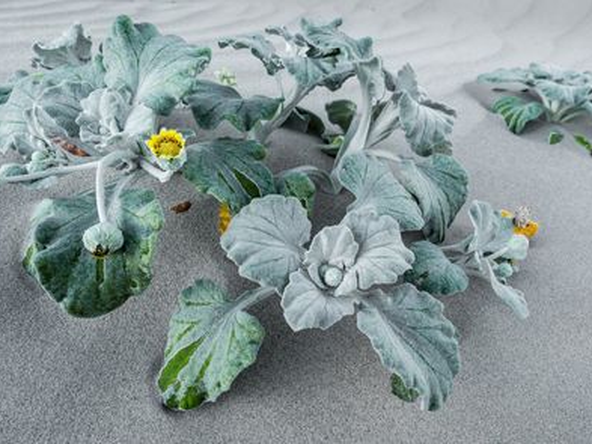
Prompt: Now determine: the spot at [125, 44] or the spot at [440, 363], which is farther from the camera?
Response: the spot at [125, 44]

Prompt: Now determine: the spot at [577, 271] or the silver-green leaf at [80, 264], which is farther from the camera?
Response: the spot at [577, 271]

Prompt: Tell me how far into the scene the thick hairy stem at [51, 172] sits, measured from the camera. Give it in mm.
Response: roughly 454 millimeters

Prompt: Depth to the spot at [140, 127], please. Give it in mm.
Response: roughly 462 millimeters

